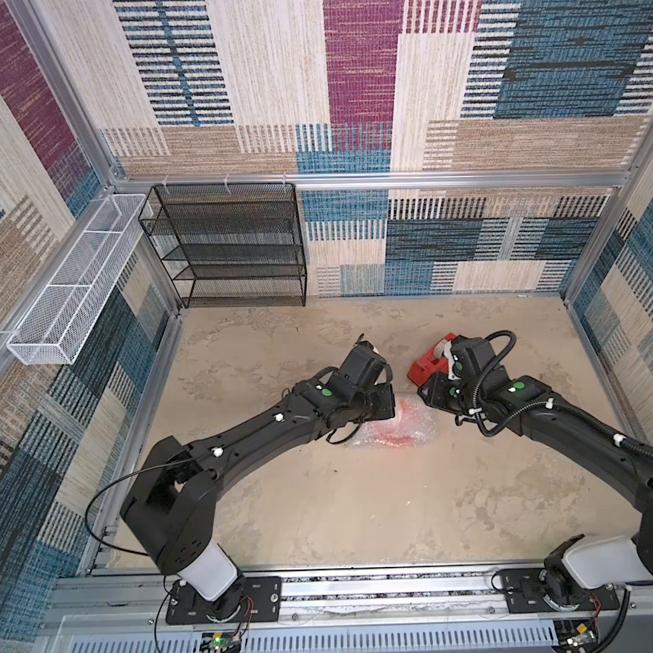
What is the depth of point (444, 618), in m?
0.735
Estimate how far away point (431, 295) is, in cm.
127.0
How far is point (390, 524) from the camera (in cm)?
83.2
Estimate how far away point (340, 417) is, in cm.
61.2
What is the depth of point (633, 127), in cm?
88.8
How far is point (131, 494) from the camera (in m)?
0.469
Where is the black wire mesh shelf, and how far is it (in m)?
(226, 245), 1.118 m
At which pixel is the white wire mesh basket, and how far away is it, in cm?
(59, 324), 72.1 cm
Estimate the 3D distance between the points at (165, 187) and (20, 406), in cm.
53.1
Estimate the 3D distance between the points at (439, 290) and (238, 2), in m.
0.836
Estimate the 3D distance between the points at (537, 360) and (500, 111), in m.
0.605
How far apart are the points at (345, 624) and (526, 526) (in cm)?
39.5
